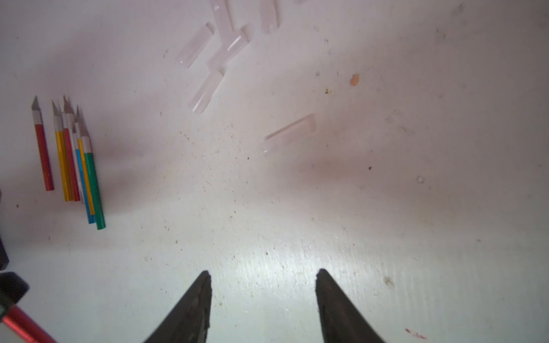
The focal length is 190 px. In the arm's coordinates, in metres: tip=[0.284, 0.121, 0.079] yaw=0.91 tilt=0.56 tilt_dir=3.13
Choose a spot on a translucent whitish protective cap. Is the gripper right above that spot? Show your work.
Translucent whitish protective cap: at (195, 45)
Going straight down, the gripper lands at: (296, 234)
Error right in the picture ≈ -0.098 m
Error up in the picture ≈ 0.161 m
Picture right, in the arm's axes = (cos(yaw), sin(yaw)) = (cos(0.91), sin(0.91)) = (0.614, 0.790)
Picture up, in the arm's axes = (-sin(yaw), cos(yaw)) = (-0.790, 0.614)
Move = error right · picture right + error up · picture up = -0.098 · (0.614, 0.790) + 0.161 · (-0.790, 0.614) = (-0.187, 0.021) m
Goal = tip + move = (0.284, 0.121) + (-0.187, 0.021) = (0.097, 0.142) m
Length of the move = √((-0.187)² + 0.021²) = 0.188 m
Lined up (within 0.02 m)? 0.188 ≥ 0.02, so no
